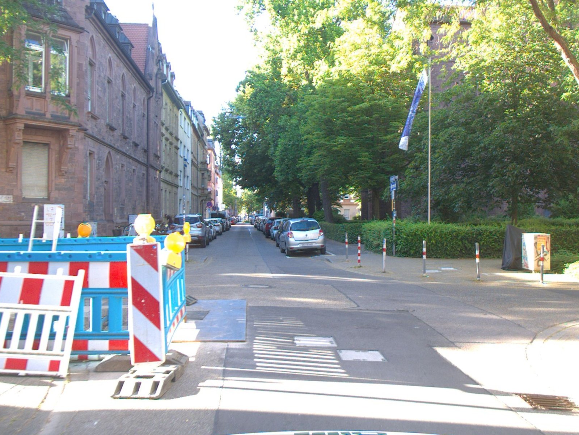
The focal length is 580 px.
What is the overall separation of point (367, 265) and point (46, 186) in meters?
12.4

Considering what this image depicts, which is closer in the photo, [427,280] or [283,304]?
[283,304]

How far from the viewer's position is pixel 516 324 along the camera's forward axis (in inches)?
340

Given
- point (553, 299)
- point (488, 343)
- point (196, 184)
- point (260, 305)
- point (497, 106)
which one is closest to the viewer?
point (488, 343)

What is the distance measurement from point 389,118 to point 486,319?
2449cm

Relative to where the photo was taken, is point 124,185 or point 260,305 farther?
point 124,185

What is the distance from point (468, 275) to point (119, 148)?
20.5 m

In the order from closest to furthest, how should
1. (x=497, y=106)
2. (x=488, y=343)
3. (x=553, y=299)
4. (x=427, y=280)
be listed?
(x=488, y=343) → (x=553, y=299) → (x=427, y=280) → (x=497, y=106)

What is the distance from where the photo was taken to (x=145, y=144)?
38654 millimetres

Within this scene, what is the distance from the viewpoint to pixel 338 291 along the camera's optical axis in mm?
11906

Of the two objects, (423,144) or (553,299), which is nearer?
(553,299)

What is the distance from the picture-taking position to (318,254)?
24.1 m

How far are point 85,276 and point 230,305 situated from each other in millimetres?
3883

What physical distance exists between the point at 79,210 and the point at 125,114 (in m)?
10.5

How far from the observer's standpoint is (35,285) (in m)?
5.77

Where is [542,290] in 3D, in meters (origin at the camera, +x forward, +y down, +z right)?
(13.17, 1.59, 5.77)

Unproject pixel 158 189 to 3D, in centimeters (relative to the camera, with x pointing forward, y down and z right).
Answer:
(4292, -196, -951)

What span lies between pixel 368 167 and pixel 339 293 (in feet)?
65.7

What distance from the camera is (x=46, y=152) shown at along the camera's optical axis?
22317 millimetres

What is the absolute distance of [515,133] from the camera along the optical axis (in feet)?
85.3

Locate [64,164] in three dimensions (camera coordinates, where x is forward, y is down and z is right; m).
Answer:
(22.31, -1.92, -8.47)

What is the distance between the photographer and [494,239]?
2127 centimetres

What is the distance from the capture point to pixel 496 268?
17.9 metres
